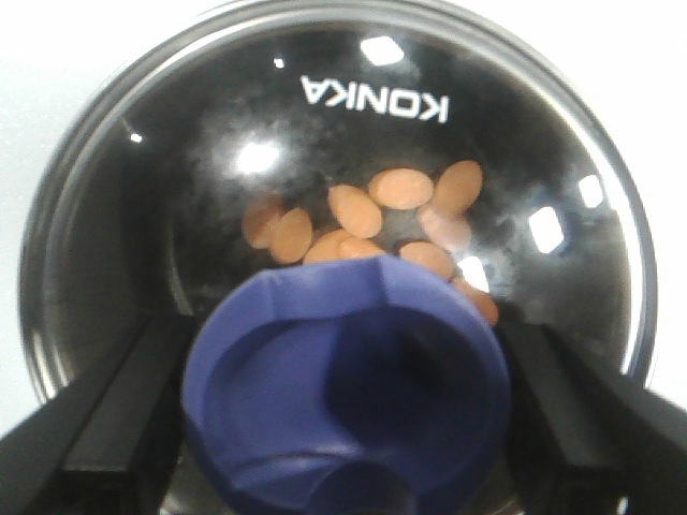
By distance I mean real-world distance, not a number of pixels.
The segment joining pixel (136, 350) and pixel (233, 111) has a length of 12.1 cm.
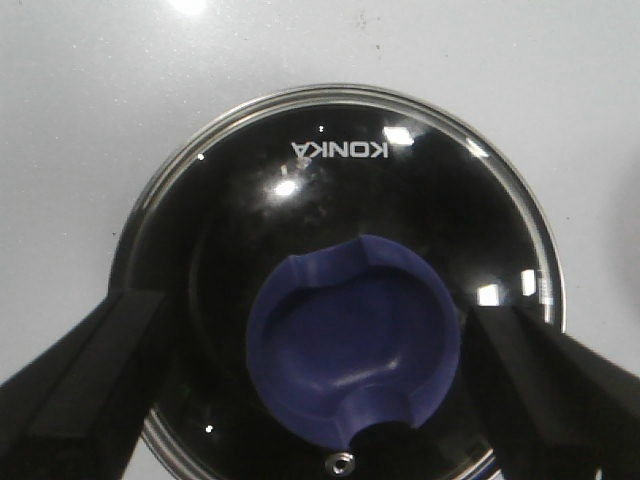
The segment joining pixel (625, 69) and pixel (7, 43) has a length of 35.0 cm.
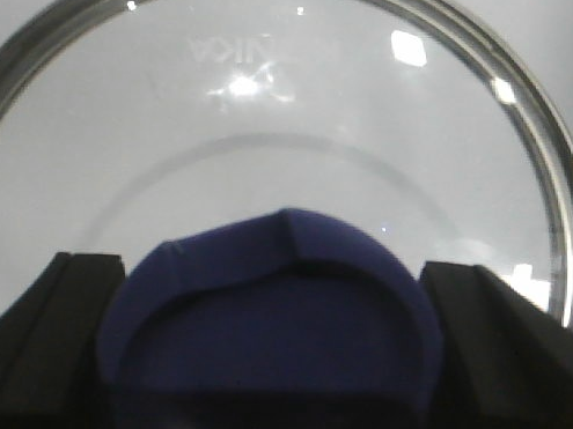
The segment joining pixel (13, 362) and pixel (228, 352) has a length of 2.9 cm.
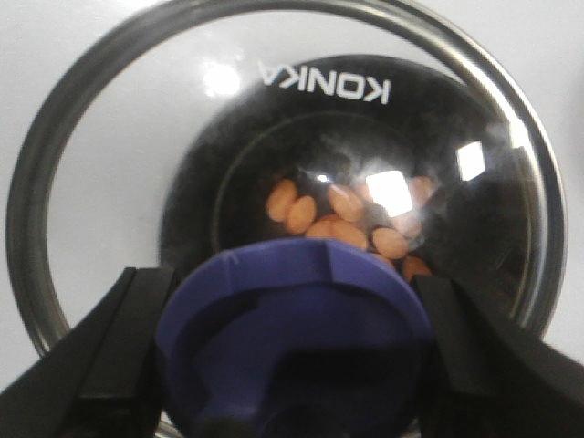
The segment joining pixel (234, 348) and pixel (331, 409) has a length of 2.2 cm.
